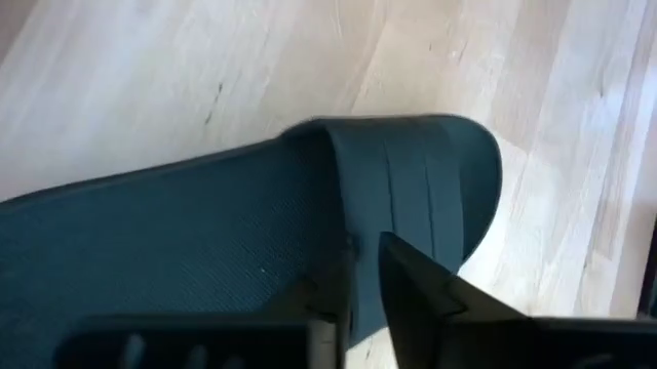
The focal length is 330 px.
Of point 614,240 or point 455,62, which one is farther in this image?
point 614,240

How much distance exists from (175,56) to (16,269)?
10.4 cm

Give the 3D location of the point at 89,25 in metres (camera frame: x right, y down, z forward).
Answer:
(-0.101, -0.068, 0.137)

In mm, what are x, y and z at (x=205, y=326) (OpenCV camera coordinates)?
(-13, 15, 35)

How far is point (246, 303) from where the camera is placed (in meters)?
0.147

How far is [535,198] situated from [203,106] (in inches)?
9.38

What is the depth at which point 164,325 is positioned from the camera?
0.035m

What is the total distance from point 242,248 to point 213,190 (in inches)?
1.16

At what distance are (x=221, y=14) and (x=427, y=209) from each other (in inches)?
5.22

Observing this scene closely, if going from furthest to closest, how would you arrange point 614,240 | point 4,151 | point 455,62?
point 614,240 > point 455,62 > point 4,151

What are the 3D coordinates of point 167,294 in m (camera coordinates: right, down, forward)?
(-0.068, 0.044, 0.137)

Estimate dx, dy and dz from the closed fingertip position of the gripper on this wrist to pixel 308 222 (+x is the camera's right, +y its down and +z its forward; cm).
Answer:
(-2.1, -0.3, 4.5)

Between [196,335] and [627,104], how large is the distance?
0.402m

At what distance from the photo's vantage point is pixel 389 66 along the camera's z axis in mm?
196

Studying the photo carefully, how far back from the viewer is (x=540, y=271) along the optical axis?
25.2 centimetres

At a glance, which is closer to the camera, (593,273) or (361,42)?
(361,42)

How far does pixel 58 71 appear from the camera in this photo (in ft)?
0.435

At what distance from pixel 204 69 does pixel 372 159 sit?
91 millimetres

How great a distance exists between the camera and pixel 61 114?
13.3 centimetres

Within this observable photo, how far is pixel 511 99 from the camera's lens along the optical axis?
0.239m

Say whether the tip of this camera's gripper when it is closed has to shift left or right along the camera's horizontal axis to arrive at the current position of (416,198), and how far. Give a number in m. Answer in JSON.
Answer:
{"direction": "right", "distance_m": 0.026}

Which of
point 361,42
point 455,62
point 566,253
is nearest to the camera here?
point 361,42

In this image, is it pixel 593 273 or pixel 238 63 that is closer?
pixel 238 63

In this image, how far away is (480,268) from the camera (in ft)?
0.743

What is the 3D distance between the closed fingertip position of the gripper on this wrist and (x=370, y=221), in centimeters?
2.2

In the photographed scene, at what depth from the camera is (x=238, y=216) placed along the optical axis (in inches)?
5.89

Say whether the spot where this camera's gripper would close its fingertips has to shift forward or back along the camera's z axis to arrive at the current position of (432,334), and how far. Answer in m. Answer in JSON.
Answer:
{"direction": "back", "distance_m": 0.051}
